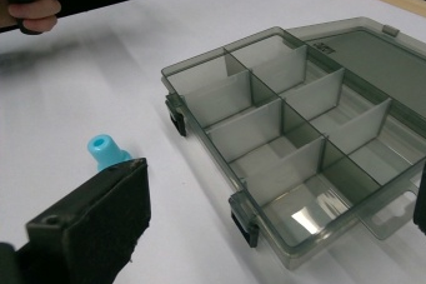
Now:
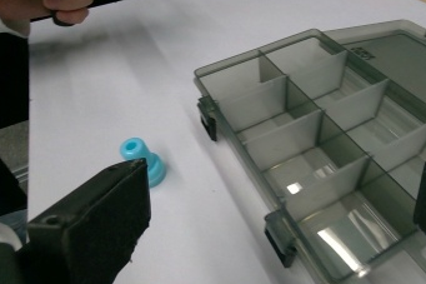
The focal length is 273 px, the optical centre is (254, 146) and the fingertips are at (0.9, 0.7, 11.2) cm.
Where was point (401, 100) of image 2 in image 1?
[359, 88]
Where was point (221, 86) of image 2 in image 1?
[189, 84]
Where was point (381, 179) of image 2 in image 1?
[342, 161]
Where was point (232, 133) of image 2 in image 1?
[199, 126]
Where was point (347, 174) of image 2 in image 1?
[306, 155]
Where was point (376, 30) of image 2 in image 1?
[337, 27]
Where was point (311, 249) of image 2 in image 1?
[270, 223]
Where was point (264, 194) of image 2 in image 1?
[229, 180]
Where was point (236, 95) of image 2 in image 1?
[202, 90]
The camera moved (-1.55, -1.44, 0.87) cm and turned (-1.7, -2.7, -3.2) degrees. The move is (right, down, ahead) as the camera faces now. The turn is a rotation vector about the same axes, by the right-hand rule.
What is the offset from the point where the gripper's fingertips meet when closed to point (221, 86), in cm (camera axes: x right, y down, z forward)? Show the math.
Match in image 1: (189, 84)
Lens distortion: small
Corrected for the turn = (189, 84) rotated by (1.7, 2.7, 3.2) degrees = (206, 73)
Shift in x = 206 − 221 = -15 px
Pixels from centre = 206 − 254 = -48 px
Depth = (focal length × move right − pixels from centre × move ahead) / shift = (273 × (-1.55) − (-48) × 0.87) / (-15) = (-423.15 − (-41.76)) / (-15) = -381.39 / (-15) = 25.4 cm
Right of the camera = (x − centre x) × depth / focal length = (221 − 254) × 25.4 / 273 = -3.1 cm
Down from the camera = (y − centre y) × depth / focal length = (86 − 146) × 25.4 / 273 = -5.6 cm
Offset = (right, down, depth) − fingertips = (-3.1, -5.6, 25.4) − (0.9, 0.7, 11.2) = (-4.0, -6.3, 14.2) cm
Between the fingers? no
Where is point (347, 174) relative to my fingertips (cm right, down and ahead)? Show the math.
Match in image 1: (306, 155)
Lens distortion: small
Corrected for the turn = (306, 155) rotated by (1.7, 2.7, 3.2) degrees = (319, 150)
Shift in x = 319 − 347 = -28 px
Pixels from centre = 319 − 254 = 65 px
Depth = (focal length × move right − pixels from centre × move ahead) / shift = (273 × (-1.55) − 65 × 0.87) / (-28) = (-423.15 − 56.55) / (-28) = -479.7 / (-28) = 17.1 cm
Right of the camera = (x − centre x) × depth / focal length = (347 − 254) × 17.1 / 273 = 5.8 cm
Down from the camera = (y − centre y) × depth / focal length = (174 − 146) × 17.1 / 273 = 1.8 cm
Offset = (right, down, depth) − fingertips = (5.8, 1.8, 17.1) − (0.9, 0.7, 11.2) = (4.9, 1.1, 5.9) cm
Between the fingers? no
